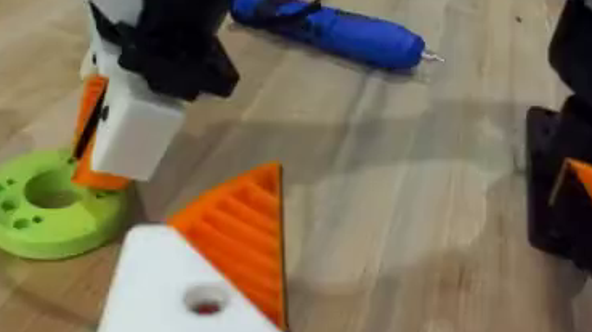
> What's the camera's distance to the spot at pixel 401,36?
0.574 m
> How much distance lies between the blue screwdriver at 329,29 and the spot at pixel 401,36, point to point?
0.072 m
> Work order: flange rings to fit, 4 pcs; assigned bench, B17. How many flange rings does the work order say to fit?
4 pcs
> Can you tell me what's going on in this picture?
A close-up shows white and orange robot gripper parts near a green ring-shaped piece with holes, with a blue tool lying in the background.
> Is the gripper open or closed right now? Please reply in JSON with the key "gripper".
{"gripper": "open"}
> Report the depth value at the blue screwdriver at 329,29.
0.585 m
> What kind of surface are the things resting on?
They are resting on a light-coloured wooden surface.
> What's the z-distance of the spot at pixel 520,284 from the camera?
0.393 m
